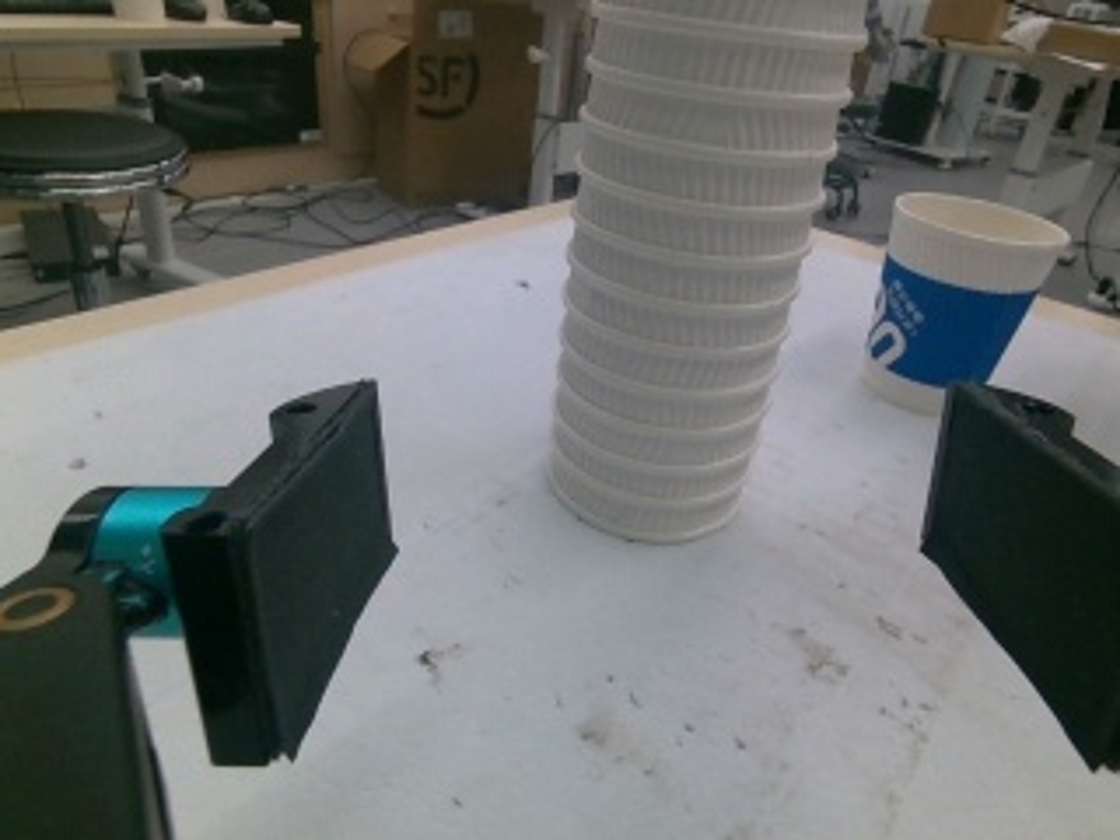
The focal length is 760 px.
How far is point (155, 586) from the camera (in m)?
0.08
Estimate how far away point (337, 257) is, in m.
0.47
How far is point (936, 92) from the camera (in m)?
3.98
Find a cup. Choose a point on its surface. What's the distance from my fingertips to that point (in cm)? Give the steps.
Where the fingertips would meet: at (656, 470), depth ≈ 11.4 cm
Cup: at (974, 250), depth ≈ 32.7 cm
Forward = object depth - fingertip depth = 32.7 - 11.4 = 21.3 cm
Right of the fingertips ≈ 15.6 cm
Down from the fingertips ≈ -8.1 cm
Distance = √(forward² + right² + down²) = √(21.3² + 15.6² + (-8.1)²) = 27.6 cm
